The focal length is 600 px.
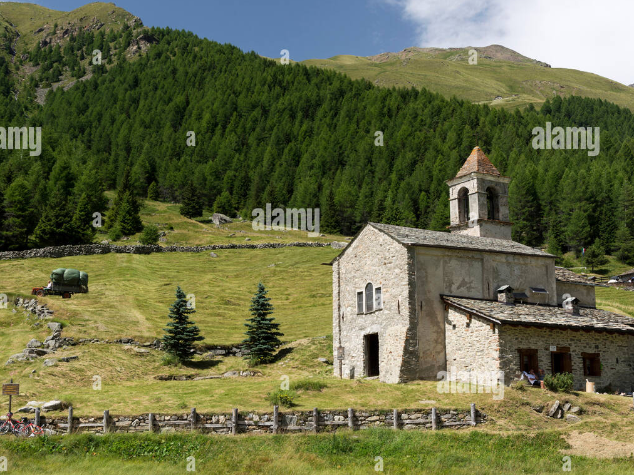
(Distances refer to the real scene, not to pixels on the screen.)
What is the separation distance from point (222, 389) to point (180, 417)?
26.4ft

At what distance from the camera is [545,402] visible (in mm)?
27187

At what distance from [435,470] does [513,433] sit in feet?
20.2

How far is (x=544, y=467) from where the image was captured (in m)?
19.7

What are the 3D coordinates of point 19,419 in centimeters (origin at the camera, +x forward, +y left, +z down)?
(2406, 1226, 751)

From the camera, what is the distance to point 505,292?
116 feet

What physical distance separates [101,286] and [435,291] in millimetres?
35091

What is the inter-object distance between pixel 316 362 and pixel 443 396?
1208cm

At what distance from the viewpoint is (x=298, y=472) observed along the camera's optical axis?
18645 millimetres

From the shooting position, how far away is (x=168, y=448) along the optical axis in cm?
2112

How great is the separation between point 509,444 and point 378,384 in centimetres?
1001

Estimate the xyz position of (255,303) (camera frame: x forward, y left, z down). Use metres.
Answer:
(42.18, 4.31, 4.64)

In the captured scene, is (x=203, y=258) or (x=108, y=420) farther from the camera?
(x=203, y=258)

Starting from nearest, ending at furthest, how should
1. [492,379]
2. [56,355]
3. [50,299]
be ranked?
[492,379] < [56,355] < [50,299]

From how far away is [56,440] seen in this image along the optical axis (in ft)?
70.0

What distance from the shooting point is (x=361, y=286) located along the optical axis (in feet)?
122

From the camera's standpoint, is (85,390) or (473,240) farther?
(473,240)

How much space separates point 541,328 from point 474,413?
797cm

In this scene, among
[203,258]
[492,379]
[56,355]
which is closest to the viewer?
[492,379]

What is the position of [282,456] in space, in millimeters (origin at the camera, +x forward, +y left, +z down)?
(20332, 1184, 7471)

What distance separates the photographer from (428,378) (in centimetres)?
3268

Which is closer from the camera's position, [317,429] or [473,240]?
[317,429]

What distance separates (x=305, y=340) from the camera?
43.1 meters
